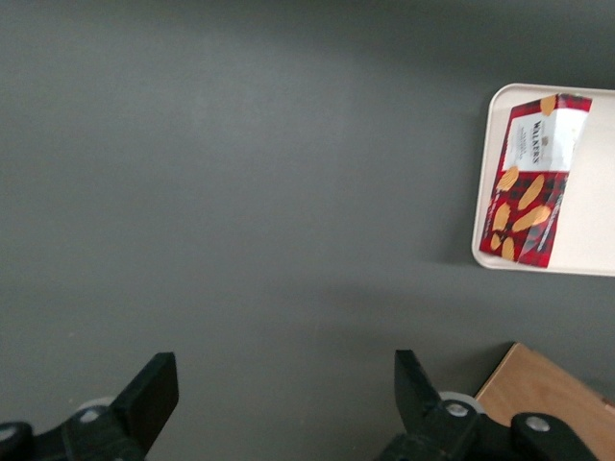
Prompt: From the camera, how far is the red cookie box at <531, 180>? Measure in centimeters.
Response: 46.8 centimeters.

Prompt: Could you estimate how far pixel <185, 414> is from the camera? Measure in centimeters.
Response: Somewhere near 60.1 centimeters.

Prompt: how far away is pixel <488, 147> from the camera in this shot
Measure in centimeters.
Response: Somewhere near 54.0 centimeters.

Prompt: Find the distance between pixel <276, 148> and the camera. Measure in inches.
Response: 21.4 inches or so.

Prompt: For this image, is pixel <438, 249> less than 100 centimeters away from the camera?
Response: Yes.

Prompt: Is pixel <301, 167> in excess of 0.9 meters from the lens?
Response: No.

